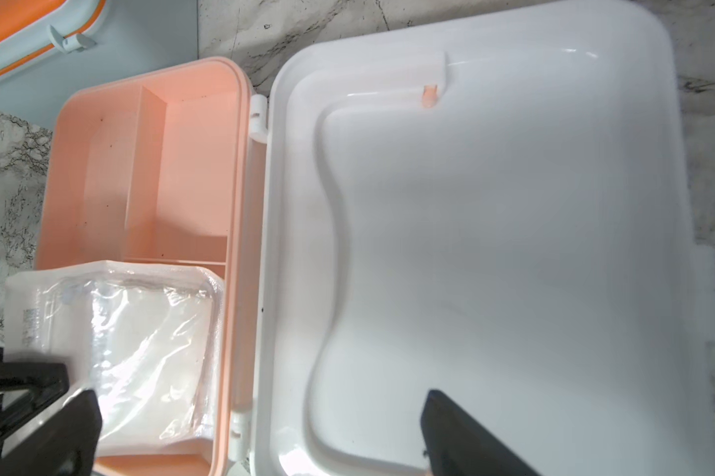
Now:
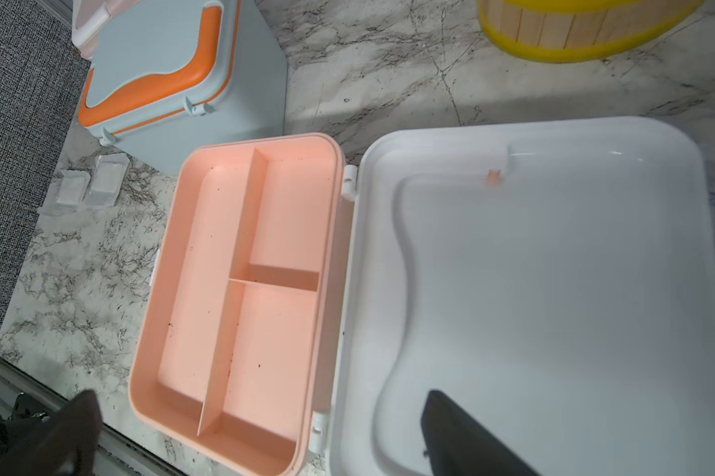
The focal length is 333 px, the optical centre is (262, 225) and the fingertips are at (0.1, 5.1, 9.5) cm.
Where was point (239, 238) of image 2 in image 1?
[133, 203]
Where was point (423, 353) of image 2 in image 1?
[359, 322]
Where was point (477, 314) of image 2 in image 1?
[417, 268]
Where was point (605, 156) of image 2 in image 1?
[558, 55]
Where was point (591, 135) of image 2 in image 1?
[540, 27]
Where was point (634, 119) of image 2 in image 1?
[590, 1]
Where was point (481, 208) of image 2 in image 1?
[416, 136]
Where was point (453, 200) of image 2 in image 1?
[385, 128]
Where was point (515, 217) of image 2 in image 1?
[456, 143]
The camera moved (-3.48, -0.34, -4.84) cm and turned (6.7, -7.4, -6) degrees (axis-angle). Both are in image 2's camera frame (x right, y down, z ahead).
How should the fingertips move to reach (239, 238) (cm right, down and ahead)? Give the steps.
Same point in image 1: (133, 203)
Lens distortion: small
Corrected for the turn = (133, 203) rotated by (-6.7, 7.4, 6) degrees = (181, 231)
Disparity in x = 181 - 239 = -58 px
Pixels from centre = 181 - 262 = -81 px
Depth = (focal length * move right - pixels from centre * move ahead) / disparity = (333 * (-3.48) - (-81) * (-4.84)) / (-58) = (-1158.84 - 392.04) / (-58) = -1550.88 / (-58) = 26.7 cm
Right of the camera = (x - centre x) * depth / focal length = (239 - 262) * 26.7 / 333 = -1.8 cm
Down from the camera = (y - centre y) * depth / focal length = (238 - 225) * 26.7 / 333 = 1.0 cm
From the fingertips = (right, down, depth) - fingertips = (-1.8, 1.0, 26.7) - (0.1, 5.1, 9.5) = (-1.9, -4.1, 17.2) cm
Between the fingers? no
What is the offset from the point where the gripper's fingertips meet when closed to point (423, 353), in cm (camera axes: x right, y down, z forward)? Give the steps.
Same point in image 1: (359, 322)
Lens distortion: small, but non-square pixels can throw off triangulation
Depth by eye ≈ 20.3 cm
Right of the camera ≈ 9.9 cm
Down from the camera ≈ 7.3 cm
From the fingertips = (right, down, depth) - fingertips = (9.9, 7.3, 20.3) - (0.1, 5.1, 9.5) = (9.8, 2.2, 10.8) cm
Between the fingers? no
